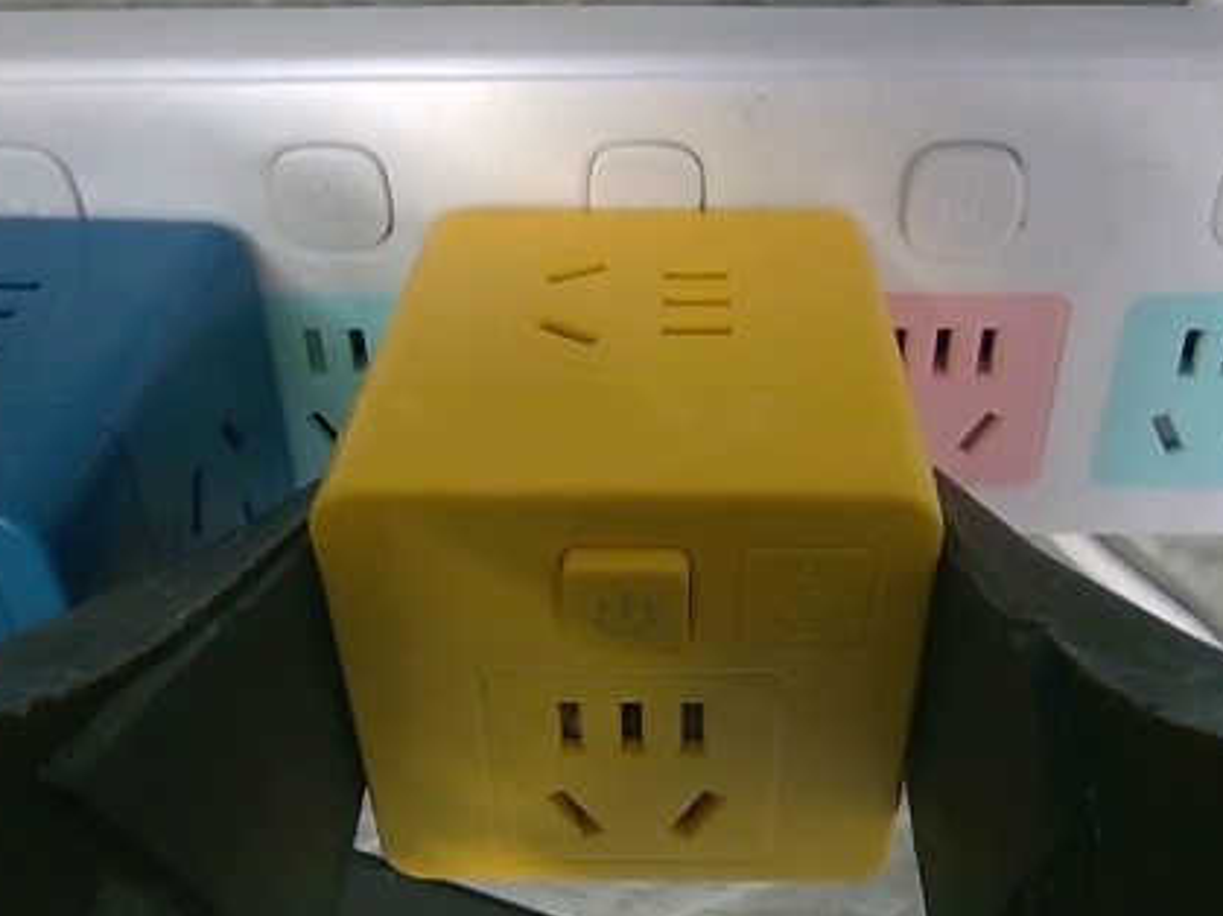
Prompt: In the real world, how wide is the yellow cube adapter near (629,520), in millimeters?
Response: 58 mm

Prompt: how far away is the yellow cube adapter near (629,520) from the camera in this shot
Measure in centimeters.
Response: Close to 10.6 cm.

